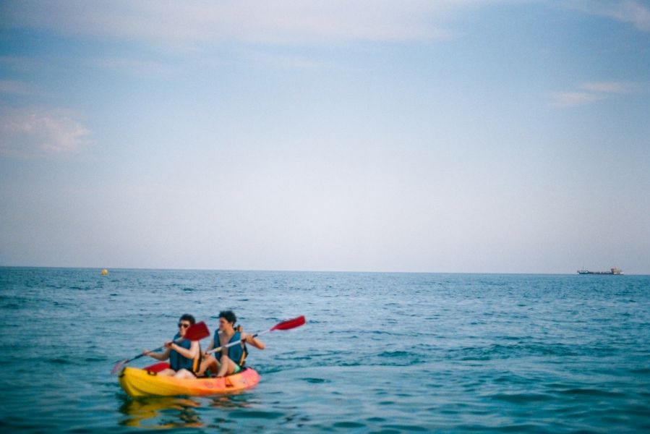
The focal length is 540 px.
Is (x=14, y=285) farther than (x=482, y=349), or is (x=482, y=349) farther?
(x=14, y=285)

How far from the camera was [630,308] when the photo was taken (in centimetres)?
3741

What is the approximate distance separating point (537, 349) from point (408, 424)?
10.5 metres

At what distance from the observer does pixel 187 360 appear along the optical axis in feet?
34.9

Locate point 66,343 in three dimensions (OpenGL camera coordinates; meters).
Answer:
(-8.18, -4.00, -17.14)

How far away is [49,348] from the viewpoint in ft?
52.9

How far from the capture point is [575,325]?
25.3 m

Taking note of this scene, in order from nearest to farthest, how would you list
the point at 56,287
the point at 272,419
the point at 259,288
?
1. the point at 272,419
2. the point at 56,287
3. the point at 259,288

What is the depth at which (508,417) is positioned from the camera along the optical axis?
9.31 meters

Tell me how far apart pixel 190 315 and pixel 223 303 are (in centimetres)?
2828

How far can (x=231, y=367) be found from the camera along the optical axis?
11.2 metres

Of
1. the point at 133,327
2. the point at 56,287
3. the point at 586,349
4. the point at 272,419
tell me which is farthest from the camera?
the point at 56,287

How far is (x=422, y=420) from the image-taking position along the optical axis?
9055 millimetres

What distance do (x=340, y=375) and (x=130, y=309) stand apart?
2071cm

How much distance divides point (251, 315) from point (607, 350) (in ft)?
58.2

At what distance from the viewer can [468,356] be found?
1633 centimetres

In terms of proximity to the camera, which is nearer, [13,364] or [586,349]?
[13,364]

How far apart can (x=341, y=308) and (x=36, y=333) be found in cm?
2057

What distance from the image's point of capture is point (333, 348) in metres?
17.7

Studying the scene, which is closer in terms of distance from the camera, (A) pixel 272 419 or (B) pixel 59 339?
(A) pixel 272 419

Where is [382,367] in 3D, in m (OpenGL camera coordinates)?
(1.51, -3.98, -14.29)

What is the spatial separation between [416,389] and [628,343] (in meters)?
11.3

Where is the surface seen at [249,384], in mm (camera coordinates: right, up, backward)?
(-1576, -3508, -11328)
